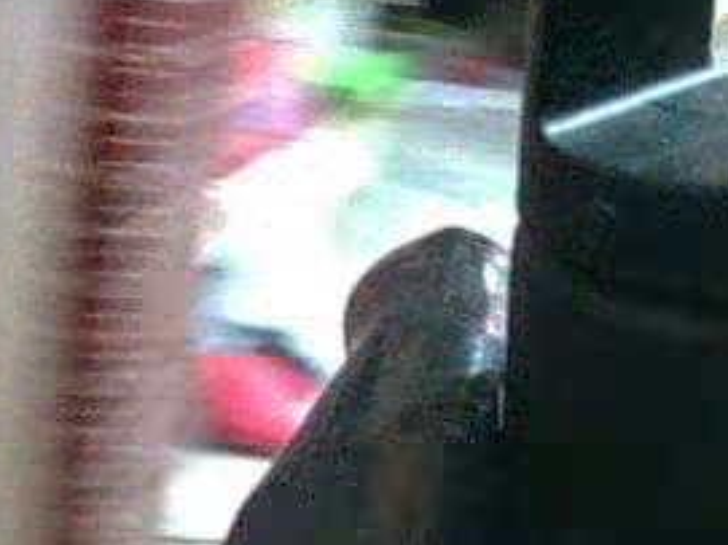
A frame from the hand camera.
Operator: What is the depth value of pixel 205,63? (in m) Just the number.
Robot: 0.946
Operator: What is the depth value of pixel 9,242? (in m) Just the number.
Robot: 0.952
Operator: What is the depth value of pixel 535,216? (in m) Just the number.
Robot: 0.062
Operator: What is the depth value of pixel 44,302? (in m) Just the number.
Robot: 0.958
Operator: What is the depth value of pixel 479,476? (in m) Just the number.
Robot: 0.065
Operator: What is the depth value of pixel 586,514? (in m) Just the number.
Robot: 0.064
